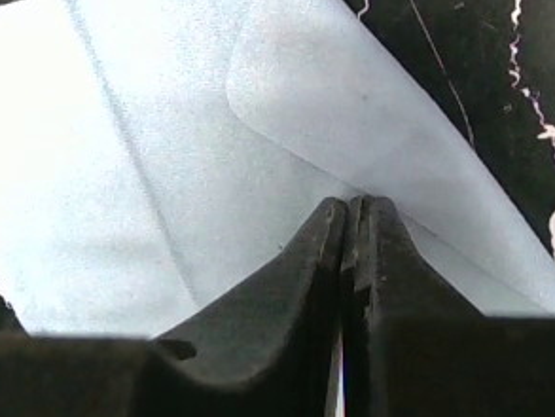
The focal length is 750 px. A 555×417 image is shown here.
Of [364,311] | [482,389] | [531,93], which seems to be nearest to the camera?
[482,389]

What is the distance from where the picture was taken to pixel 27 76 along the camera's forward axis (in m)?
0.159

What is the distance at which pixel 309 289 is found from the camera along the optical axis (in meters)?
0.095

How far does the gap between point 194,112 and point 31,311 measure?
0.073 metres

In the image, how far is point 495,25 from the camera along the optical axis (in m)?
0.125

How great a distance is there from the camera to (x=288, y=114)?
146mm

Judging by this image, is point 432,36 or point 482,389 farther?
point 432,36

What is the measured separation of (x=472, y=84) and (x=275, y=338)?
73 mm

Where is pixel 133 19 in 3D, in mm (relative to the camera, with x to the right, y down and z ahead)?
(-27, -36, 145)

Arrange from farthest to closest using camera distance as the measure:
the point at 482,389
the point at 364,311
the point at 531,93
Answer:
the point at 531,93 → the point at 364,311 → the point at 482,389

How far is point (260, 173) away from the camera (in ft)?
0.507

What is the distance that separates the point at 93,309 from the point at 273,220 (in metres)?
0.054

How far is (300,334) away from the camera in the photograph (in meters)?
0.082

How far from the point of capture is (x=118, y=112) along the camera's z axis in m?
0.157

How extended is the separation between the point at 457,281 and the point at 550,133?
1.52 inches

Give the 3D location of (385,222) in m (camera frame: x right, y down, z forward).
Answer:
(0.018, 0.002, 0.125)

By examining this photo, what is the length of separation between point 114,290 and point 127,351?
150 mm

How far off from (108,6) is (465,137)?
0.073m

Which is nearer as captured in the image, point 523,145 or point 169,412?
point 169,412

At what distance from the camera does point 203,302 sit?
0.577 ft

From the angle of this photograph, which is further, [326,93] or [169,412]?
[326,93]

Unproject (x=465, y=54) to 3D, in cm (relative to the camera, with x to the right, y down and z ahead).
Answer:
(3.4, -2.8, 13.0)

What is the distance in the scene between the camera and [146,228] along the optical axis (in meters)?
0.170
